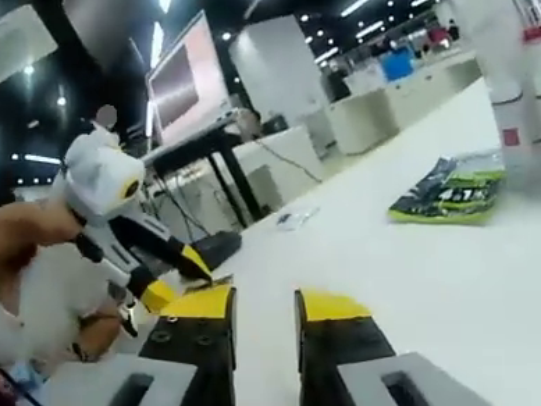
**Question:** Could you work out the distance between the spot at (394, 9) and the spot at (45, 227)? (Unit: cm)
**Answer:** 588.5 cm.

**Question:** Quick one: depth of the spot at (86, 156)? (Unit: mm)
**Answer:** 240 mm.

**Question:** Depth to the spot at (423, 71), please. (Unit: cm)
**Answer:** 221.8 cm.

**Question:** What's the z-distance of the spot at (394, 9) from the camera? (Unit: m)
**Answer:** 4.201 m.

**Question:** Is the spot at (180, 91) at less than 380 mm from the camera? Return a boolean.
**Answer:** False

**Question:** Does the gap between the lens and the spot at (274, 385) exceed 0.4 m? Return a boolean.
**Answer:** False

